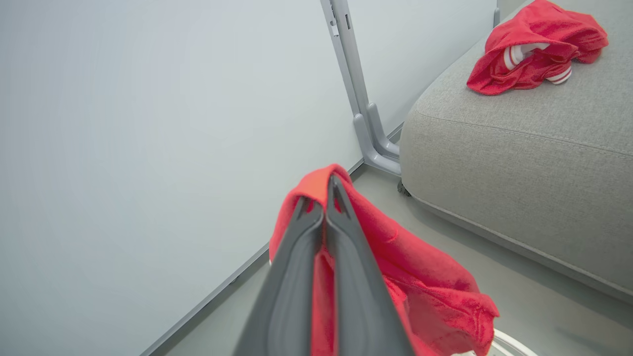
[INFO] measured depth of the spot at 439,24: 85.3 centimeters.
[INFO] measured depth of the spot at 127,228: 45.3 centimeters.
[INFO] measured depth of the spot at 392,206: 72.7 centimeters.
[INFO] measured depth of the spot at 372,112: 77.1 centimeters.
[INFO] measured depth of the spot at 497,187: 39.6 centimeters.
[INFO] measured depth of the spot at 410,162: 53.5 centimeters.
